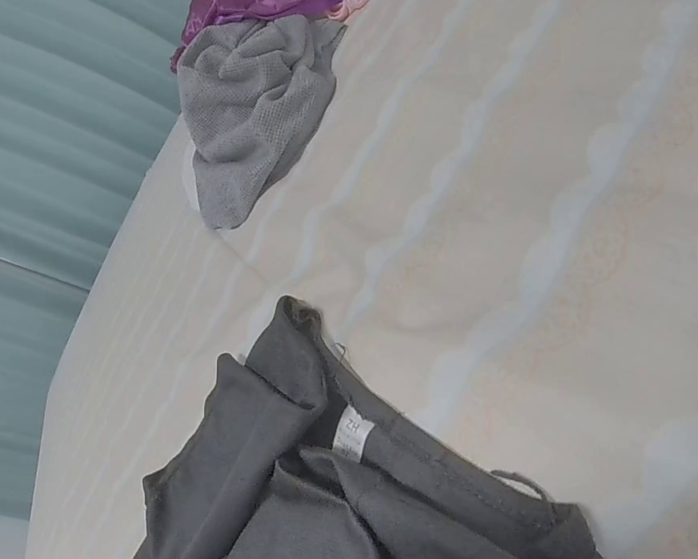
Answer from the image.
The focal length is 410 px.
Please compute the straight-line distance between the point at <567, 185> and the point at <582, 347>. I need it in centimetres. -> approx. 6.8 centimeters
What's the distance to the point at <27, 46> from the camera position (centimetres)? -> approx. 111.1 centimeters
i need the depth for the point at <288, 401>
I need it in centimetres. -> approx. 20.6 centimeters
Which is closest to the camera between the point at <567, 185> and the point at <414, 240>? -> the point at <567, 185>
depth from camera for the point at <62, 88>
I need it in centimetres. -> approx. 122.0 centimeters
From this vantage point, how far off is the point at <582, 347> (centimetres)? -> approx. 13.2 centimeters
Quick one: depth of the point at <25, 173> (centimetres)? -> approx. 124.4 centimeters
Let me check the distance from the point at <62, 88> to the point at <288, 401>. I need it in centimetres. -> approx. 156.5 centimeters
